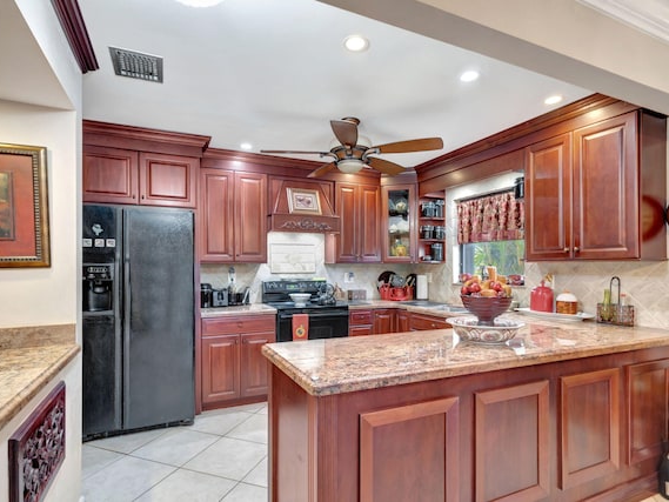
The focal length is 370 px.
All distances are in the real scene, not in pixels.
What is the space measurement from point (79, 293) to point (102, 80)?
134 cm

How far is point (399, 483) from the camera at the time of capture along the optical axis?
1.44 meters

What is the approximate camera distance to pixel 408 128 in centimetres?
317

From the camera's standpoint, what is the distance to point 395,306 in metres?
4.25

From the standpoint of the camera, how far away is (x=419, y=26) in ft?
4.35

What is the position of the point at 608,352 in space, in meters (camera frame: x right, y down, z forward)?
(1.44, 0.53, 1.98)

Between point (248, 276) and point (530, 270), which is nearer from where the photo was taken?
point (530, 270)

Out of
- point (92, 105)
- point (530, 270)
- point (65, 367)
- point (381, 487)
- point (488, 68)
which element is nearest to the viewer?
point (381, 487)

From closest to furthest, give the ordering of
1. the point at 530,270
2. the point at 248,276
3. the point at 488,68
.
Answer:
the point at 488,68 → the point at 530,270 → the point at 248,276

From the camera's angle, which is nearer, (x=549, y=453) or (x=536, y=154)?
(x=549, y=453)

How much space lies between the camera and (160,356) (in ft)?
10.2

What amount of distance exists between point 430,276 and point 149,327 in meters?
3.27

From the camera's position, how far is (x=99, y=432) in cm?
291

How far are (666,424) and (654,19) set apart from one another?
2.27 meters

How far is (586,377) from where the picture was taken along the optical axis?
194 centimetres

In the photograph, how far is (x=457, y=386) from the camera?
1.59 m

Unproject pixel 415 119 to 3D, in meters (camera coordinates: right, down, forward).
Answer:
(0.64, -1.04, 2.96)

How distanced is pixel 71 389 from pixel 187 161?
2169 mm

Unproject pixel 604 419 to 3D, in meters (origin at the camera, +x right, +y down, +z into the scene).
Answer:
(1.45, 0.90, 2.02)

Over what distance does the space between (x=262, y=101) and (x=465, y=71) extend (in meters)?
1.36

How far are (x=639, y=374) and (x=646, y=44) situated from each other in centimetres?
175

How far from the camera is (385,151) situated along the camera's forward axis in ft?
9.06

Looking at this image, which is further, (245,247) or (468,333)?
(245,247)
